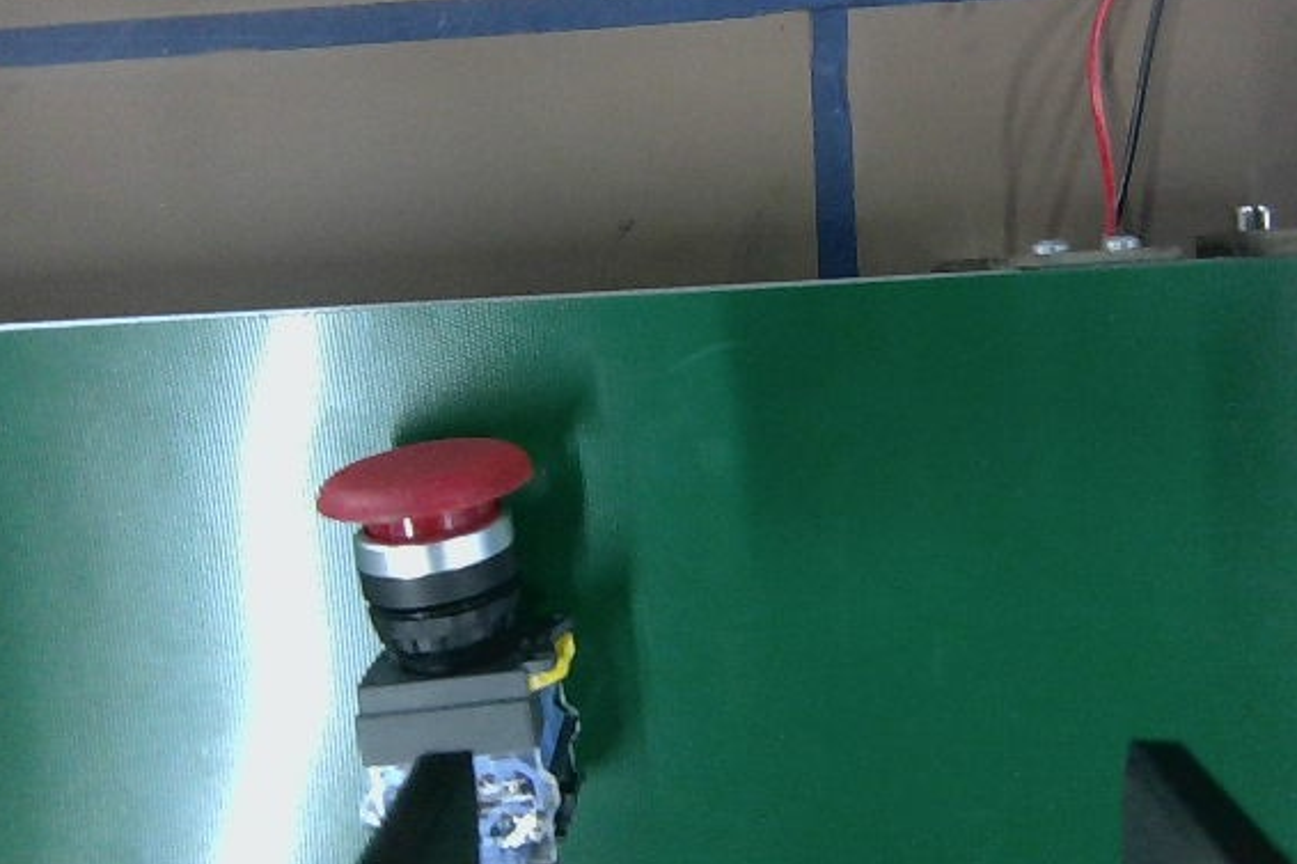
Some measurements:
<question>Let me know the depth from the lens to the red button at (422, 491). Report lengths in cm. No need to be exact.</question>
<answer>20</answer>
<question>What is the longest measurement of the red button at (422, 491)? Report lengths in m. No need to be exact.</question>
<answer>0.04</answer>
